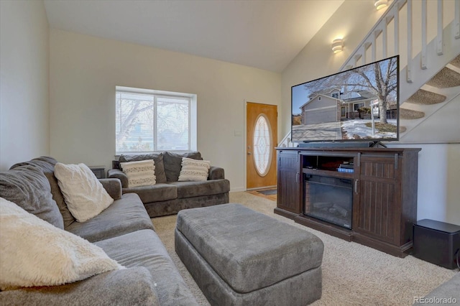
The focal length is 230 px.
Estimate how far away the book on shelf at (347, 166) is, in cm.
254.4
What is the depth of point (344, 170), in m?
2.531
